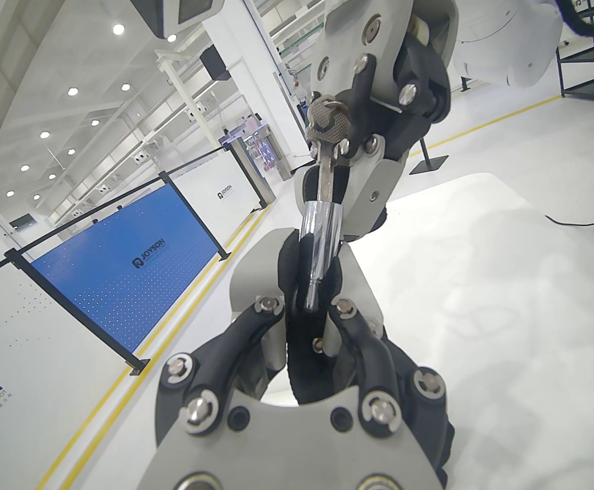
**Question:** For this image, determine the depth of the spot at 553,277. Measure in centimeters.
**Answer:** 29.6 centimeters or so.

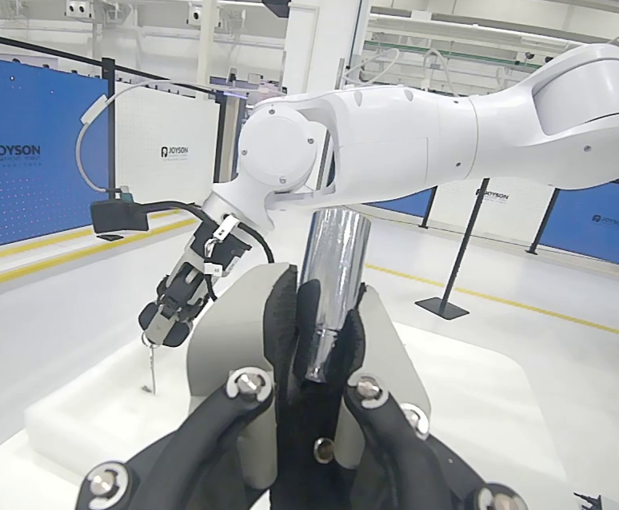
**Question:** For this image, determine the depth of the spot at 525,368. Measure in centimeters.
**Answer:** 206.8 centimeters or so.

